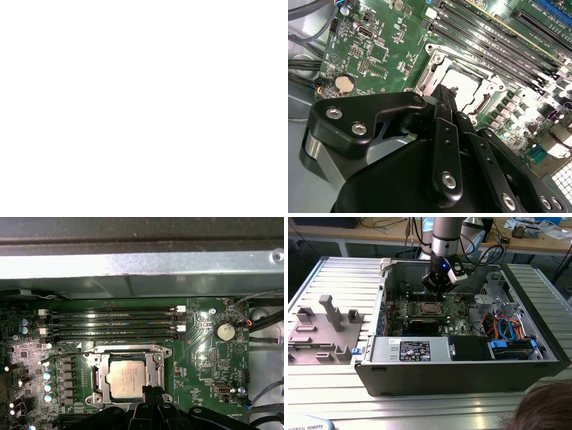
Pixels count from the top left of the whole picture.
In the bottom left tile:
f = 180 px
- Looking at this photo, what's the depth of the cpu cover at column 98, row 373 in mm? Reply in plain English.
- Along the camera's viewing axis, the cpu cover at column 98, row 373 is 198 mm out.
- Estimate how far from the lens pixel column 187, row 365 is. Use mm. Reply in plain English.
- Relative to the camera, pixel column 187, row 365 sits at a depth of 206 mm.
- How far back from the lens is pixel column 73, row 327 in mm? Reply in plain English.
- The range from the camera to pixel column 73, row 327 is 202 mm.
- Along the viewing direction, how far away is pixel column 80, row 423 in mm? Reply in plain English.
- From where the picture was taken, pixel column 80, row 423 is about 92 mm away.
- Any idea how far pixel column 73, row 327 is from the cpu cover at column 98, row 373 in mm? Reply in plain English.
- The distance separating pixel column 73, row 327 and the cpu cover at column 98, row 373 is roughly 60 mm.
- Estimate the distance from the camera to pixel column 115, row 303. Use mm. Reply in plain English.
- The camera's distance to pixel column 115, row 303 comes out to 201 mm.
